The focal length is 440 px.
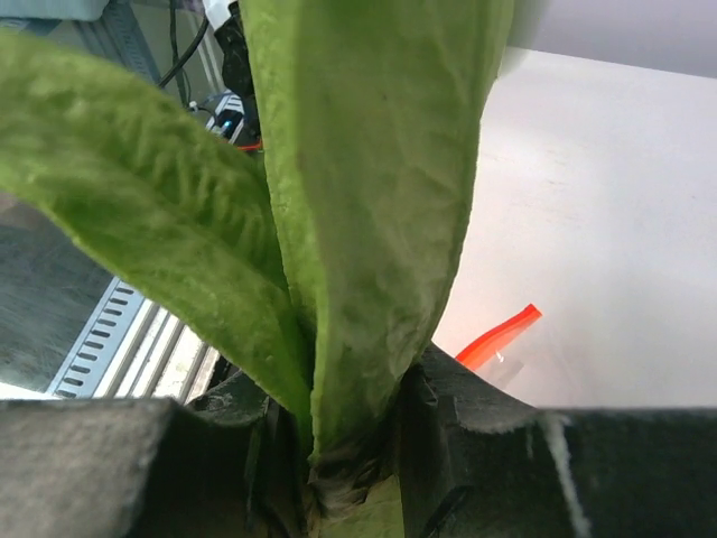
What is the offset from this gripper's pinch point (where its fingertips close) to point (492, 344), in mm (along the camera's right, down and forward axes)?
(102, 42, 187)

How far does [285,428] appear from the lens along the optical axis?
63 millimetres

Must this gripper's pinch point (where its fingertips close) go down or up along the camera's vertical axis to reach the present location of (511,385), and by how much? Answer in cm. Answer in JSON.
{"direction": "down", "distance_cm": 8.2}

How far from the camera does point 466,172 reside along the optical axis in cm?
8.2

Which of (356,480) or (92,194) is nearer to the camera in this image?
(92,194)

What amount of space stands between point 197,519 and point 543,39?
0.77 meters

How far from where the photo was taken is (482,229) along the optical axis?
45.5 cm

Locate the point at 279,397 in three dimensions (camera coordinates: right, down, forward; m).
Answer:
(-0.014, 0.022, 0.075)

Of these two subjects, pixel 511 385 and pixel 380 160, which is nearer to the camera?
pixel 380 160

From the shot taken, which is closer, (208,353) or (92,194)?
(92,194)

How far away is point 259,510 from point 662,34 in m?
0.79

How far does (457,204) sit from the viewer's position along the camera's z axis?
8.4cm

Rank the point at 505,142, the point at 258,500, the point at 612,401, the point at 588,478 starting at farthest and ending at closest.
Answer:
the point at 505,142
the point at 612,401
the point at 258,500
the point at 588,478

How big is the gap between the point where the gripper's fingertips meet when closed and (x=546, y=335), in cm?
30.1

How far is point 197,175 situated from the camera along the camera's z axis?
8.4 cm

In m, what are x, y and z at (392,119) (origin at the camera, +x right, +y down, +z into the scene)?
(0.005, -0.024, 0.071)

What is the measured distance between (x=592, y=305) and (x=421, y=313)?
1.256 ft

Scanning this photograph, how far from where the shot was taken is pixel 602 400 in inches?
14.41

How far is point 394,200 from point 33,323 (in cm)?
44.1

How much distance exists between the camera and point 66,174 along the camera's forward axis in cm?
6.8

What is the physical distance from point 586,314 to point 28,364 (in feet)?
1.63

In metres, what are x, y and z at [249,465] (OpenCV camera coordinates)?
(-0.013, 0.023, 0.050)

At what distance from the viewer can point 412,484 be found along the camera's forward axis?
8.4 cm

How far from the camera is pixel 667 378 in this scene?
14.82 inches

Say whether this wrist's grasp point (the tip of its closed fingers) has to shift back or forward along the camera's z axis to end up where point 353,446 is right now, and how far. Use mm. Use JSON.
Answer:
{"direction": "back", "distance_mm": 59}

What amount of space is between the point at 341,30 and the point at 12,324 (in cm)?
45.9

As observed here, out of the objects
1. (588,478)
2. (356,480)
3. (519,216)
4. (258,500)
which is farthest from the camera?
(519,216)
